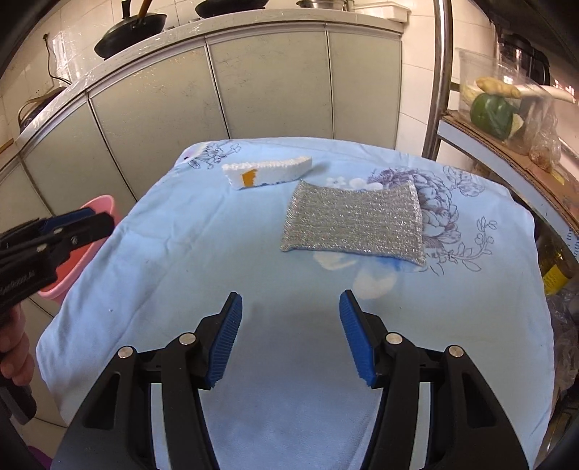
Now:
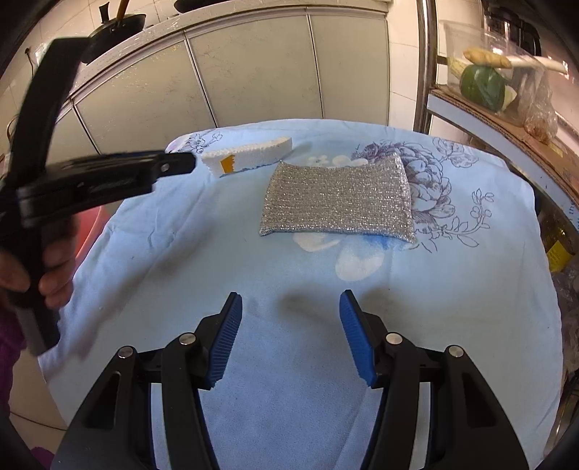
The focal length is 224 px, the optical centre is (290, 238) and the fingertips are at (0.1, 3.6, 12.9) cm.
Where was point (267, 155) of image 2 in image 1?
[288, 173]
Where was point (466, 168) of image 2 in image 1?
[473, 197]
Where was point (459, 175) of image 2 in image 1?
[466, 203]
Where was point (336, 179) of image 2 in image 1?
[354, 202]
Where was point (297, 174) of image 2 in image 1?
[317, 194]
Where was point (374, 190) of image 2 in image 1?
[389, 215]
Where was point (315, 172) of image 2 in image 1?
[334, 193]
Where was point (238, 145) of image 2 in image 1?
[259, 159]
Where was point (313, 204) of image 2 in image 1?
[333, 225]
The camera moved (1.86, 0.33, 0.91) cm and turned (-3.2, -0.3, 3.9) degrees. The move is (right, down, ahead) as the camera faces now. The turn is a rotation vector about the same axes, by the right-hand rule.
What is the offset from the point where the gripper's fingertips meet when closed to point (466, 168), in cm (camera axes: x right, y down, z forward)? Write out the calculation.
Match in image 1: (473, 197)
Lens distortion: too large to triangulate
Depth by eye: about 17.6 cm
Right of the camera: about 19.0 cm
Down from the camera: about -7.5 cm
From the fingertips = (right, down, depth) - fingertips = (19.0, -7.5, 17.6) - (0.1, 3.6, 12.9) = (18.9, -11.1, 4.7) cm
Would the fingertips close on that exact spot? no
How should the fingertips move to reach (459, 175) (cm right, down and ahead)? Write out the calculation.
Match in image 1: (466, 203)
Lens distortion: too large to triangulate
Depth by eye: about 18.0 cm
Right of the camera: about 18.0 cm
Down from the camera: about -6.7 cm
From the fingertips = (right, down, depth) - fingertips = (18.0, -6.7, 18.0) - (0.1, 3.6, 12.9) = (17.9, -10.3, 5.1) cm
Would the fingertips close on that exact spot? no
